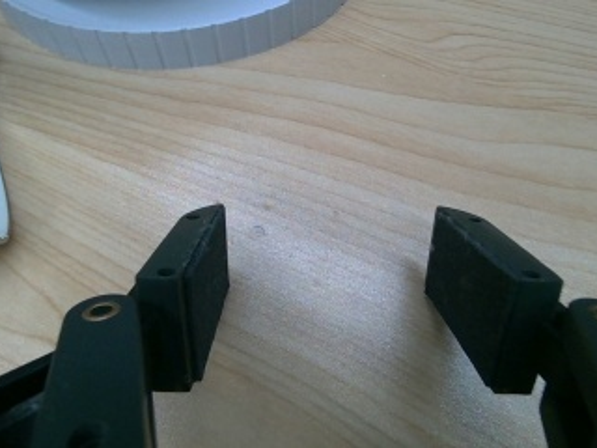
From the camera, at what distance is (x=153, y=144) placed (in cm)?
13.1

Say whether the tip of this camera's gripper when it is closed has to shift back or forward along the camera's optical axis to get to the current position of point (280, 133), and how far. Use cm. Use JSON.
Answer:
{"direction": "forward", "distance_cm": 2.2}

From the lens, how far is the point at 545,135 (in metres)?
0.14

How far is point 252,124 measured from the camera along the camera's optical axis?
0.14 meters

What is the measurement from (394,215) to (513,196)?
0.125 feet

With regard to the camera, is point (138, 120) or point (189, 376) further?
point (138, 120)

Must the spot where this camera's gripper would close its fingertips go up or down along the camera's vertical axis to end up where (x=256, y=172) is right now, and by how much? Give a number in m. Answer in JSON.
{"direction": "up", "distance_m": 0.022}

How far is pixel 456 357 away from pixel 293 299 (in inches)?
1.67

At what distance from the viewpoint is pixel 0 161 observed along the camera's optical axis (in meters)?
0.13

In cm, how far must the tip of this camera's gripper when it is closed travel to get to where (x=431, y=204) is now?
3.5

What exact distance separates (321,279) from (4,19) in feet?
0.55

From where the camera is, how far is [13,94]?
5.59 inches

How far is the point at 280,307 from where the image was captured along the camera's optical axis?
0.10 meters

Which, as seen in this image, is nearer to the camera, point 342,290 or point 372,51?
point 342,290

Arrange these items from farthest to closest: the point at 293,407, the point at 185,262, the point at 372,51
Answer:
the point at 372,51 → the point at 293,407 → the point at 185,262

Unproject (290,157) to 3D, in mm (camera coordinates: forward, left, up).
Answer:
(129, 3, 21)

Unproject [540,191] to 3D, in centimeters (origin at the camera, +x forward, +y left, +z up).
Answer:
(12.4, -7.4, 1.0)

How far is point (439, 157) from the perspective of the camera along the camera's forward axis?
0.427 ft

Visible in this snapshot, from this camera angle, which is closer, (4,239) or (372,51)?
(4,239)

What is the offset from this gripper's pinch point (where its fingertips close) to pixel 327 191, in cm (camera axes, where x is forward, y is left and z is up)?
(1.1, -0.1, 1.6)

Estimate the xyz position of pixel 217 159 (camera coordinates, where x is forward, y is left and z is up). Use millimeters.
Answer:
(129, 26, 20)

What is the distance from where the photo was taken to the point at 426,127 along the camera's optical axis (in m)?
0.14

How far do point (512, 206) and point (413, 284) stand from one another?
0.137 feet

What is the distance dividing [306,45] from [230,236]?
86 mm

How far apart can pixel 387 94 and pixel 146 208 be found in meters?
0.09

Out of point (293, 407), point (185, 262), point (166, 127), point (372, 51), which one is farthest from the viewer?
point (372, 51)

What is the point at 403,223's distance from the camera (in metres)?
0.12
